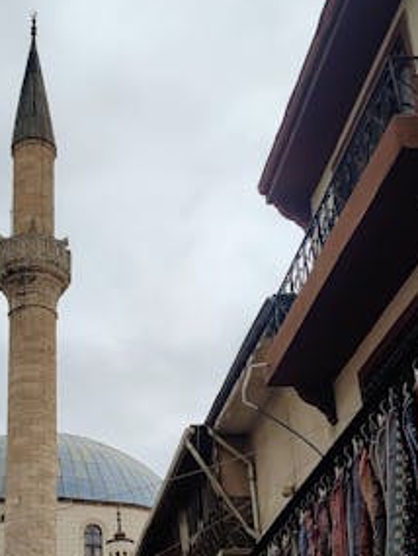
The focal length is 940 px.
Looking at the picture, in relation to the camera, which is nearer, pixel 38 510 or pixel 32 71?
pixel 38 510

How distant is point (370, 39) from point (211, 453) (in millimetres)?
5996

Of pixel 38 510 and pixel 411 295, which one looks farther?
pixel 38 510

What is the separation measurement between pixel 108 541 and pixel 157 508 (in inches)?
1049

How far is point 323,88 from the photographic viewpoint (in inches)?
376

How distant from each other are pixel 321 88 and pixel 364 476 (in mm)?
5810

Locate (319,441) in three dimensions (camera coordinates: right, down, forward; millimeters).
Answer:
(1091, 1627, 9360)

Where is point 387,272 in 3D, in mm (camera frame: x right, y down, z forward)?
(1350, -26, 7454)

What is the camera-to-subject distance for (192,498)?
1514 centimetres

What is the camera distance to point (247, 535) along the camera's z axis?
1130cm

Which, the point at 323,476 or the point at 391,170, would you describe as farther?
the point at 391,170

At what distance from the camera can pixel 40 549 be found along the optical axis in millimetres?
26074

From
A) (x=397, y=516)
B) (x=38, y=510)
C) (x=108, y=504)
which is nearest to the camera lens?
(x=397, y=516)

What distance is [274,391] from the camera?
10757 millimetres

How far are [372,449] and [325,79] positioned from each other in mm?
5635

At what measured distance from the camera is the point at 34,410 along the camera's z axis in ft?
88.3

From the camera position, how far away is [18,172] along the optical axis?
3046 centimetres

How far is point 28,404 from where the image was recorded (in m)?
27.0

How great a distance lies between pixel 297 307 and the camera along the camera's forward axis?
813 centimetres

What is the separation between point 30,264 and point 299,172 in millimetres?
18903

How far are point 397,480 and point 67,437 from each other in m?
46.3

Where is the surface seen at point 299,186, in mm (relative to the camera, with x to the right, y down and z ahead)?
(1005, -1007, 11061)

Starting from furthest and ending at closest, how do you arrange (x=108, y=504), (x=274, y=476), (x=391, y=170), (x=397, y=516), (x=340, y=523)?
(x=108, y=504), (x=274, y=476), (x=391, y=170), (x=340, y=523), (x=397, y=516)
